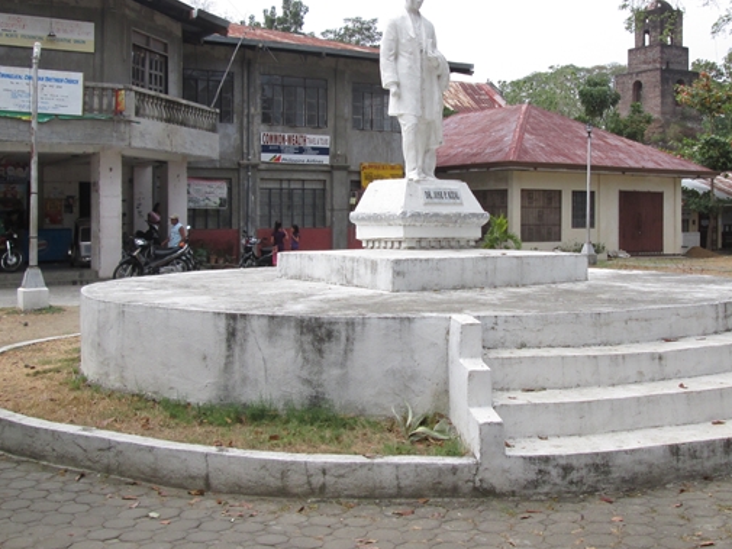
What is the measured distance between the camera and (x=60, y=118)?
55.3ft

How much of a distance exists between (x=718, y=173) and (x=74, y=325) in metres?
24.6

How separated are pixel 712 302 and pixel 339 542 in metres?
3.55

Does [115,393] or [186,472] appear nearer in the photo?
[186,472]

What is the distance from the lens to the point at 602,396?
493 centimetres

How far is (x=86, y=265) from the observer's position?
66.6 ft

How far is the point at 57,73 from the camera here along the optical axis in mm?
16779

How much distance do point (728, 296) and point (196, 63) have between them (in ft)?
57.1

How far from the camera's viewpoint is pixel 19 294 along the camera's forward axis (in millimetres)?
13176

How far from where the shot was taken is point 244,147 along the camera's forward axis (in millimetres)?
21880

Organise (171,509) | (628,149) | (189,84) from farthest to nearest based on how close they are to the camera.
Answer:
1. (628,149)
2. (189,84)
3. (171,509)

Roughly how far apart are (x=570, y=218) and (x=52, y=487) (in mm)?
21662

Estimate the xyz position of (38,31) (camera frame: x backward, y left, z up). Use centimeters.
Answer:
(-1734, 664, 496)

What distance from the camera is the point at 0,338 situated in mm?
10557

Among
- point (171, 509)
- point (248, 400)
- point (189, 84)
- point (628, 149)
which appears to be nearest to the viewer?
point (171, 509)

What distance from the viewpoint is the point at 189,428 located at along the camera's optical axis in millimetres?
5151

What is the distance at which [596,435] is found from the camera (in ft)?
15.7

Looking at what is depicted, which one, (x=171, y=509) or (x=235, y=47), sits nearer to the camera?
(x=171, y=509)

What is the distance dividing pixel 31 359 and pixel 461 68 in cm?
1689

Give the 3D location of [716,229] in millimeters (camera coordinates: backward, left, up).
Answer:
(-30224, -12859, 1635)

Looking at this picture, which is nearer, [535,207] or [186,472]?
[186,472]

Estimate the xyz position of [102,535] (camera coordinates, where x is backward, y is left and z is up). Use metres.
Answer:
(-4.12, 1.22, -1.21)

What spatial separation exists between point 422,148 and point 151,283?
9.99ft
